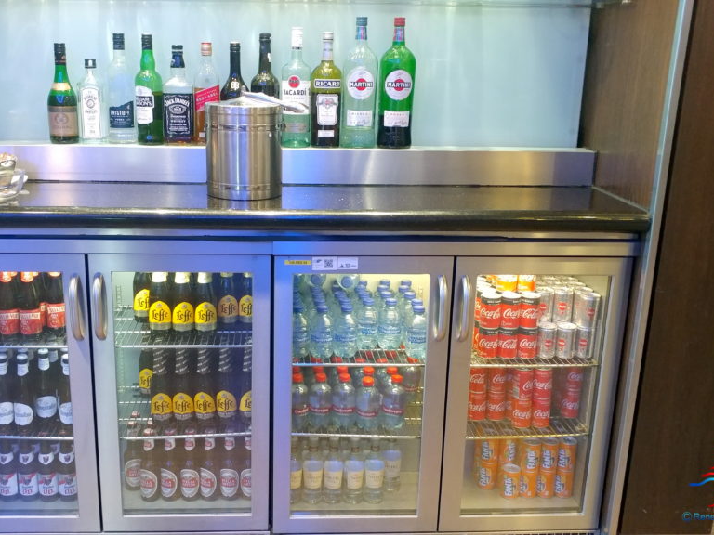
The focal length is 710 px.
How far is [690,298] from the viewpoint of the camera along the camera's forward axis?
1820 mm

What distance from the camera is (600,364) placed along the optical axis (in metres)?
1.92

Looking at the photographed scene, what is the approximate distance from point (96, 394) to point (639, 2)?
1.72m

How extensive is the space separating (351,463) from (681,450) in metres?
0.87

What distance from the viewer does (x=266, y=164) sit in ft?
5.97

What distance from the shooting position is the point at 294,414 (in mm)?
1914

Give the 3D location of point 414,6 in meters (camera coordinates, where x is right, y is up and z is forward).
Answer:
(0.17, 0.80, 2.20)

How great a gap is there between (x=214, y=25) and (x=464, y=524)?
63.7 inches

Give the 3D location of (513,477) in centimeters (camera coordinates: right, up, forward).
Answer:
(44, -59, 204)

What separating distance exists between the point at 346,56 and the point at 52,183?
3.18ft

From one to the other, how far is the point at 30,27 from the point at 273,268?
1.13 m

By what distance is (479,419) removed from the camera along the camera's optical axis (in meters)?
2.01

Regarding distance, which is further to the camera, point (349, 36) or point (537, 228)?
point (349, 36)

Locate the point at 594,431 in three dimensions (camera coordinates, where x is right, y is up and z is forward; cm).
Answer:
(63, -44, 194)

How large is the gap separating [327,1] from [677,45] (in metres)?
1.00

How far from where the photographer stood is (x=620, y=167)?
201 cm

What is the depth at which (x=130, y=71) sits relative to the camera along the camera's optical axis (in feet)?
6.99

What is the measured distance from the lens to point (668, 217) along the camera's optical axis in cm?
176

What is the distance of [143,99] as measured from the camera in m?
2.05

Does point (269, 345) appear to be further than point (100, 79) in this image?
No
